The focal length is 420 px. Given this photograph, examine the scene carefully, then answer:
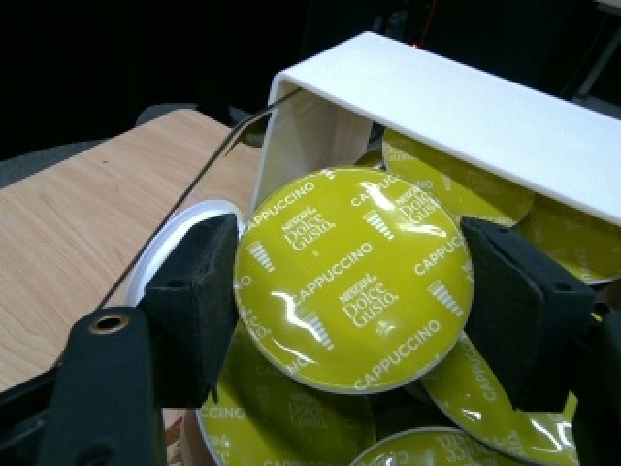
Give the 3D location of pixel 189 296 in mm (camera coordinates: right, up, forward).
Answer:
(-19, -10, 67)

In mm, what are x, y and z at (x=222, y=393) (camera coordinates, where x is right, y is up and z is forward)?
(-18, -32, 84)

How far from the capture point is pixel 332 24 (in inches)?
49.15

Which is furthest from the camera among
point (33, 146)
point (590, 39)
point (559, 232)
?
point (590, 39)

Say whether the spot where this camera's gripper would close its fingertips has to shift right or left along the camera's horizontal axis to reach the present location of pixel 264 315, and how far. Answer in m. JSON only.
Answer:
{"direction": "left", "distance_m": 0.018}

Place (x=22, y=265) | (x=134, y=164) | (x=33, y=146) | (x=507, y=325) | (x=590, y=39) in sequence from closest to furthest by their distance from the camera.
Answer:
(x=507, y=325) < (x=22, y=265) < (x=134, y=164) < (x=33, y=146) < (x=590, y=39)

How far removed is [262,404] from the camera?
9.5cm

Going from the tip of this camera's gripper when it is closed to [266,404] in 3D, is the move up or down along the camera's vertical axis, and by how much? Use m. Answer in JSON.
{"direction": "down", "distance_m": 0.033}

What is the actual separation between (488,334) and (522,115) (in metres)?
0.090

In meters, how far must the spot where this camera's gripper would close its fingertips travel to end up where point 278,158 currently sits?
0.064

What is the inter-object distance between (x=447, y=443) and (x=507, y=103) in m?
0.112

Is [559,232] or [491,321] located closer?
[491,321]

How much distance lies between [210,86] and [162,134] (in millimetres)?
918

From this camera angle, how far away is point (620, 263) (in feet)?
0.421

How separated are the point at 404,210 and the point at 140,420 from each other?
0.058 metres

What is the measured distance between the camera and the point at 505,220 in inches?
5.07

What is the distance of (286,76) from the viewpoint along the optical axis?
0.460 feet

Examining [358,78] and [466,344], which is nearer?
[466,344]

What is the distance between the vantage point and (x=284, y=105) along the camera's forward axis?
0.145m

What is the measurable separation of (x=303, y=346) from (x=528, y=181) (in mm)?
79

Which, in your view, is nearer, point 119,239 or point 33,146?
point 119,239

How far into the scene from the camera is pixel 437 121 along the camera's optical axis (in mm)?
129

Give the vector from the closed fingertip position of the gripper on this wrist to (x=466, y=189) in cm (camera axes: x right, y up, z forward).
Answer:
(3.9, 2.0, 1.8)

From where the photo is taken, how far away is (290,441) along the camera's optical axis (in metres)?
0.094

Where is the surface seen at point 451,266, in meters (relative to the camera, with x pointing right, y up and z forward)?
(0.026, -0.006, 0.079)

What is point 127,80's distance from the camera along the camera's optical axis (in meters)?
1.296

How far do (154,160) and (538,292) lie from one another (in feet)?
1.585
